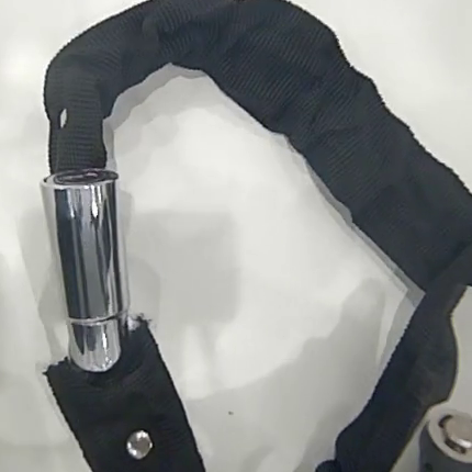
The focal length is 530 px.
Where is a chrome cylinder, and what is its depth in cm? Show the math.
Pixel: (81, 204)
Endpoints: (59, 273), (123, 268)
Apparent size = sqrt((123 - 59)**2 + (273 - 268)**2) = 64 px
Real size ~ 1.5 cm
Distance = focal length * real size / apparent size = 530 * 1.5 / 64 = 12.4 cm
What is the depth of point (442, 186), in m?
0.161
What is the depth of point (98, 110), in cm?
14.6
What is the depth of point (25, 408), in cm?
15.7
